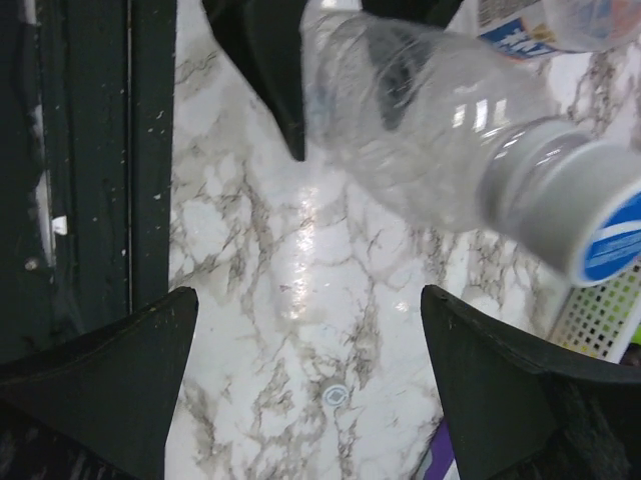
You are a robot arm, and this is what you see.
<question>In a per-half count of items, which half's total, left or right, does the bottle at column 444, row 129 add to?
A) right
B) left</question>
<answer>A</answer>
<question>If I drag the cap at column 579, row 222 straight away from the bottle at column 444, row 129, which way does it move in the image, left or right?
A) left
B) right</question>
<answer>B</answer>
